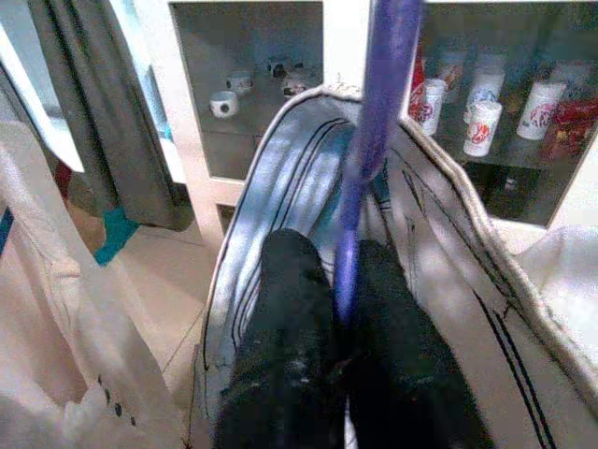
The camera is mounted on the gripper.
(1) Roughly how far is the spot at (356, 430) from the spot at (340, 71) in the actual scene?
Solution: ~0.564 m.
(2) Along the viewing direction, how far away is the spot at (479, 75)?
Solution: ~0.617 m.
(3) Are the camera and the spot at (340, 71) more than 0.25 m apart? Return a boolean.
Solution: True
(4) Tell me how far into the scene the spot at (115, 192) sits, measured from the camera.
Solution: ~1.189 m.
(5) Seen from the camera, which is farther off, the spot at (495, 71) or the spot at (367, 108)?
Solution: The spot at (495, 71).
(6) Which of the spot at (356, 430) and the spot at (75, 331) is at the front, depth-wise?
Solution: The spot at (356, 430).
